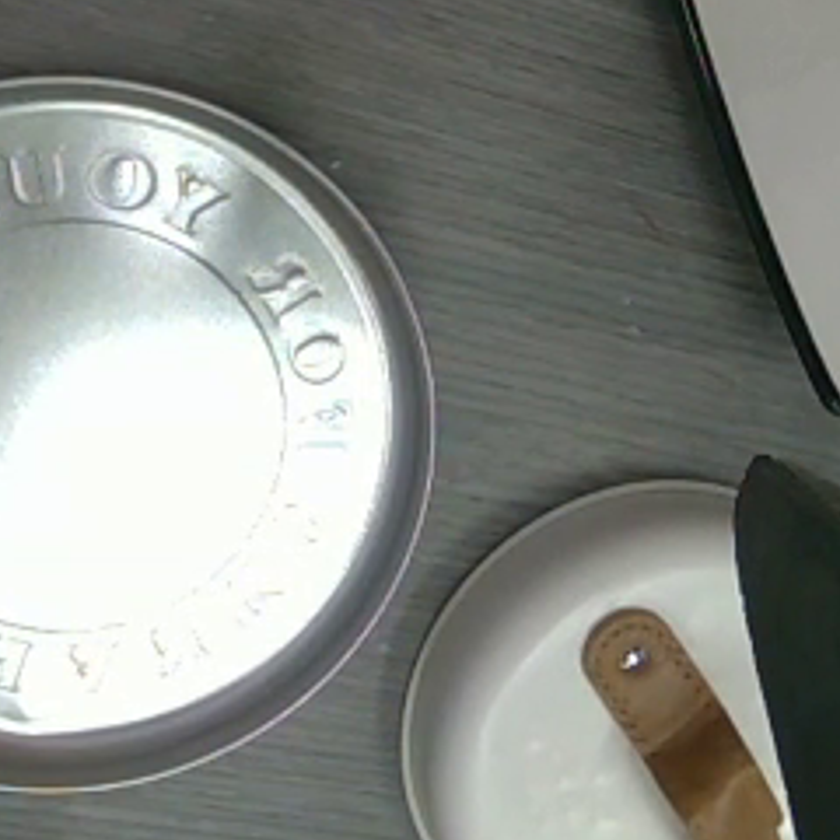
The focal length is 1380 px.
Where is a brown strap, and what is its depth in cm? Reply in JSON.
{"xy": [687, 743], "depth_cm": 26.9}
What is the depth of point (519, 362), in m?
0.283
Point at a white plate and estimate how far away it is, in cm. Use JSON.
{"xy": [540, 813], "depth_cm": 27.6}
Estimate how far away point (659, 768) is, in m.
0.270
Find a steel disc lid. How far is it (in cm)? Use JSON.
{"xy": [134, 330], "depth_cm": 26.5}
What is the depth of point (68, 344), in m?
0.263
